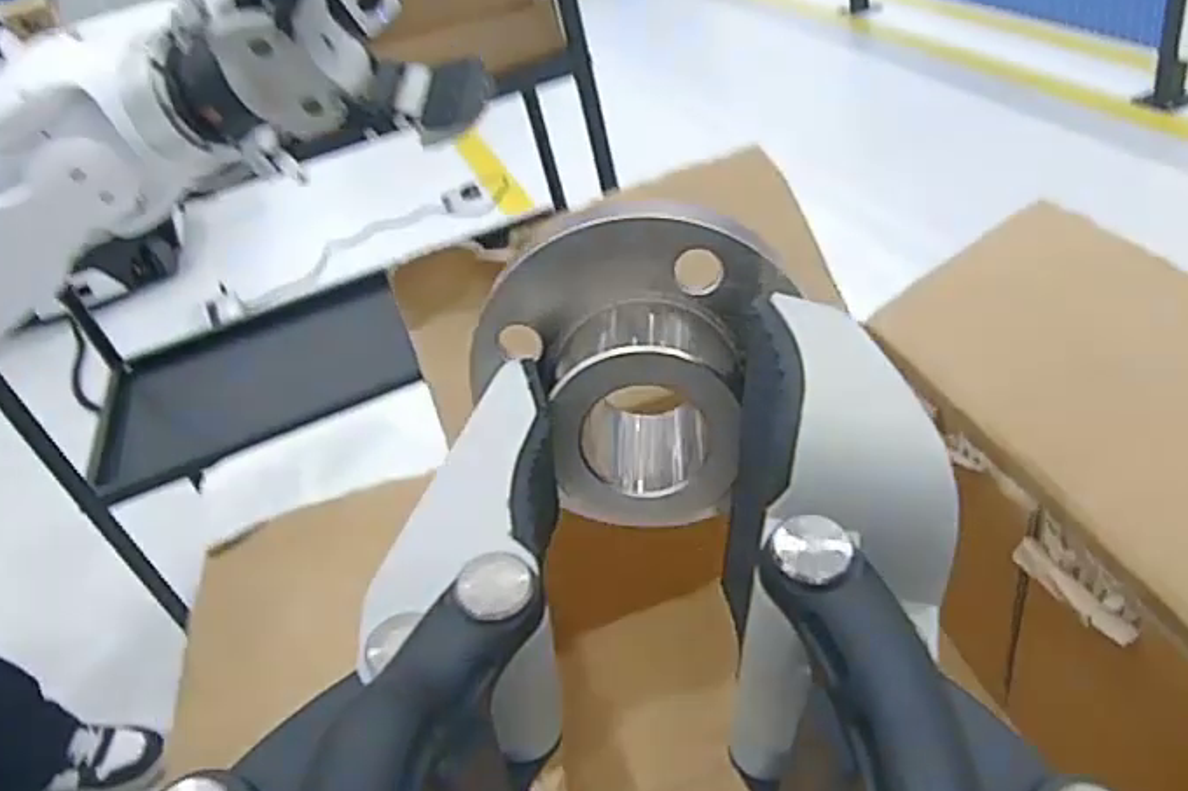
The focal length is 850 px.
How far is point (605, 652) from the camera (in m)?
0.504
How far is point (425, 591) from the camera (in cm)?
8.8
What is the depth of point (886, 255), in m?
1.859
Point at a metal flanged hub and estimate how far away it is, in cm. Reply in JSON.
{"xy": [628, 309], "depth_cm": 12.5}
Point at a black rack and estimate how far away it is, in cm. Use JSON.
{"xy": [186, 405], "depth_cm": 110.8}
